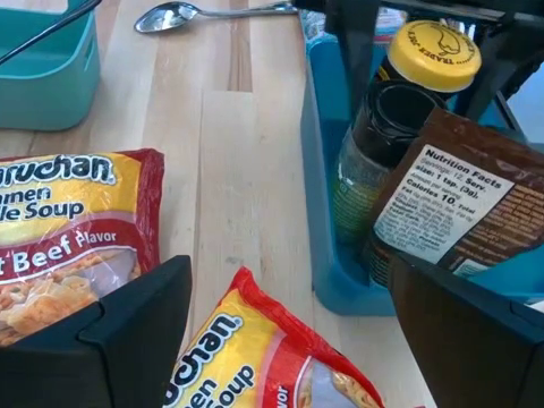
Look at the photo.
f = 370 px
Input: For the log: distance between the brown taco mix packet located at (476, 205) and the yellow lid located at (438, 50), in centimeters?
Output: I get 8.8 cm.
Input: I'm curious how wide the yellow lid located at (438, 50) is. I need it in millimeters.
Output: Close to 48 mm.
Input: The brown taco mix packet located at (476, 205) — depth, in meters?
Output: Maybe 0.167 m.
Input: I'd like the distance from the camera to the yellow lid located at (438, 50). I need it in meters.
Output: 0.195 m from the camera.
